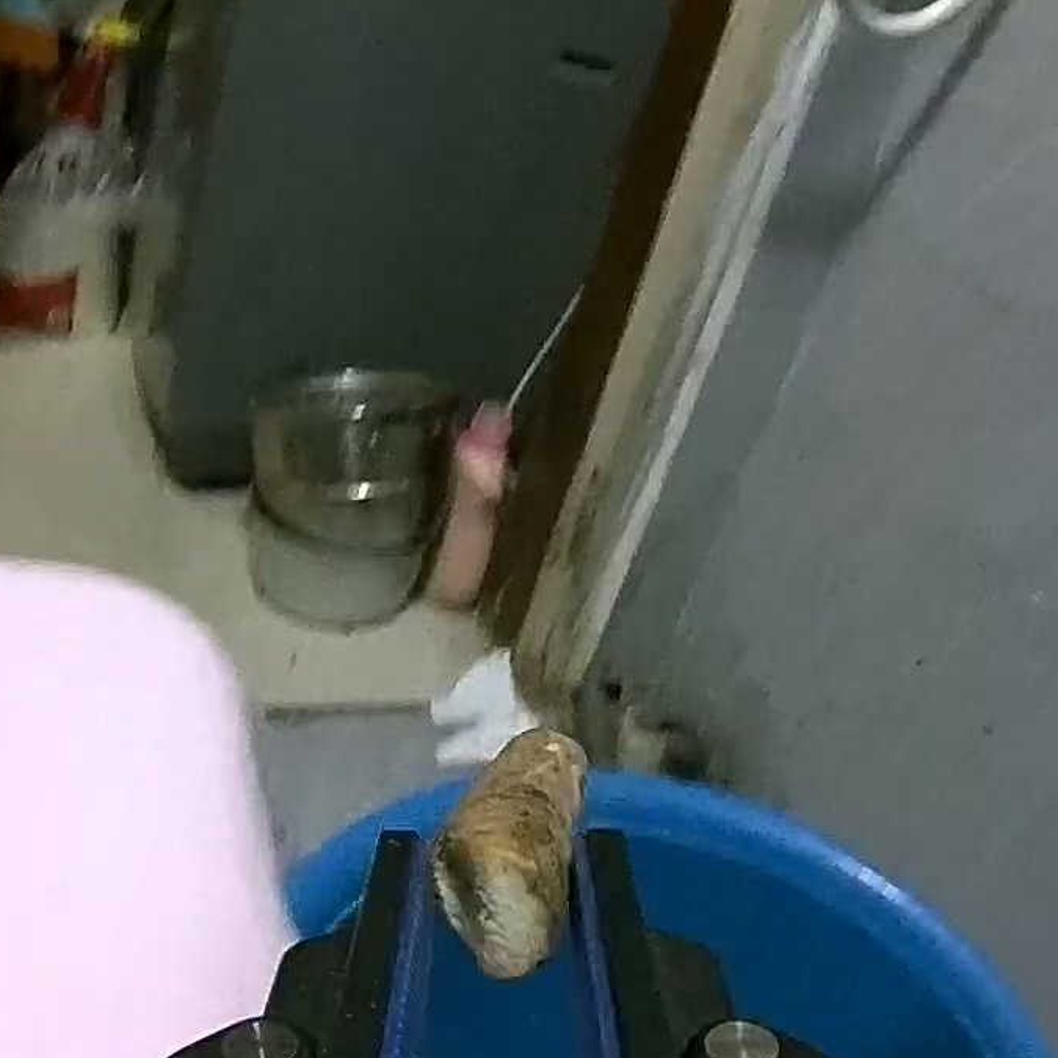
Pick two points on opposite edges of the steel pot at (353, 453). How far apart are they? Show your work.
True size ≈ 20.0 cm
Edges: (252, 446), (448, 467)
Size in the image = √((448 − 252)² + (467 − 446)²) = 197 px
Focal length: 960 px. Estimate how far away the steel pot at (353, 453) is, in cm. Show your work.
Distance = focal length × true size ÷ size in the image = 960 × 20.0 ÷ 197 = 97.5 cm
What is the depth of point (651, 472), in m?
0.858
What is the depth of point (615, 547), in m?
0.903
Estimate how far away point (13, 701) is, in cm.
19.6
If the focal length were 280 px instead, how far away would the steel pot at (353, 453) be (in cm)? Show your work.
Distance = focal length × true size ÷ size in the image = 280 × 20.0 ÷ 197 = 28.4 cm
